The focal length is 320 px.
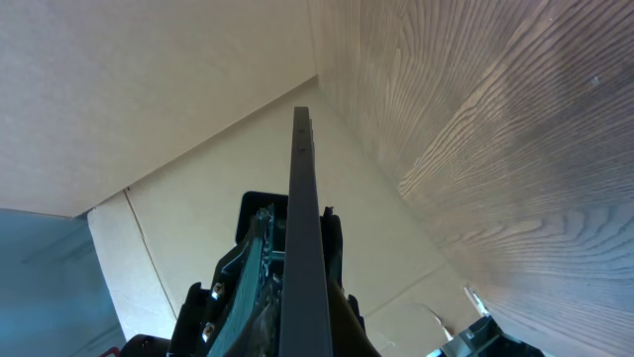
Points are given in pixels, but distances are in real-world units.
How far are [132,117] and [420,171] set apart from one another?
59.0 cm

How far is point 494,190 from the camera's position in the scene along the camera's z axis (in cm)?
43.5

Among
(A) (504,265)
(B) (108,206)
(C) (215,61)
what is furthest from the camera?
(B) (108,206)

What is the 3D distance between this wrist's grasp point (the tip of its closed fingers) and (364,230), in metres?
0.78

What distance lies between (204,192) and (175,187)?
9.3 cm

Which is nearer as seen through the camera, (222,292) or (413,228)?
(222,292)

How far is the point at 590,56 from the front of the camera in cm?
22.5

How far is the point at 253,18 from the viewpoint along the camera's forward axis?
602 mm

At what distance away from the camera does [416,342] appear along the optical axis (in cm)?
78.0

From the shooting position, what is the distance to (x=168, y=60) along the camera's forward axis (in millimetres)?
581

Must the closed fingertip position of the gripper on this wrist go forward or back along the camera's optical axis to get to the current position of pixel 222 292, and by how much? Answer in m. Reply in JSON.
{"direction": "forward", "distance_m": 0.066}

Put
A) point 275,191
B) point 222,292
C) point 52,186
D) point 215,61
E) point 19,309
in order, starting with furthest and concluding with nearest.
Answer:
point 19,309, point 275,191, point 52,186, point 215,61, point 222,292

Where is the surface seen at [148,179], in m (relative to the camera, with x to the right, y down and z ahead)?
(-0.503, 0.009, 0.970)

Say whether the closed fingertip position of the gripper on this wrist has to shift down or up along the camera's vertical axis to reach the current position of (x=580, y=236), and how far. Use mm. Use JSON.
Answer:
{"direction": "down", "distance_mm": 29}

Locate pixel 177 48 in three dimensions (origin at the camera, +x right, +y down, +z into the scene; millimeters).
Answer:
(-242, -229, 567)

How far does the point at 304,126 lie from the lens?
0.464 ft

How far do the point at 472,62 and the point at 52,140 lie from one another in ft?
2.30

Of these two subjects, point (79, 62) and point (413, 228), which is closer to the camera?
point (79, 62)

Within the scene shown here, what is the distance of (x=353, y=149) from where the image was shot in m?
0.92

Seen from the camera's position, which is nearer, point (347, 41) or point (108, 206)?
point (347, 41)

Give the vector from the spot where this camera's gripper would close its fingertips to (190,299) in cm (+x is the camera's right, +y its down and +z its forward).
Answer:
(-6.9, 3.4, 8.6)

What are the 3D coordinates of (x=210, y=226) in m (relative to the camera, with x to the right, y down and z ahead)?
(-0.295, 0.141, 0.916)

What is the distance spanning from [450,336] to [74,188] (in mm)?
967

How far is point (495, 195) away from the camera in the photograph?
1.447 ft

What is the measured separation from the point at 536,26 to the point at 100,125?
70.0cm

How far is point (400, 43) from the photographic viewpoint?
0.43 m

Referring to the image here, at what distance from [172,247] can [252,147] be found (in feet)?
1.20
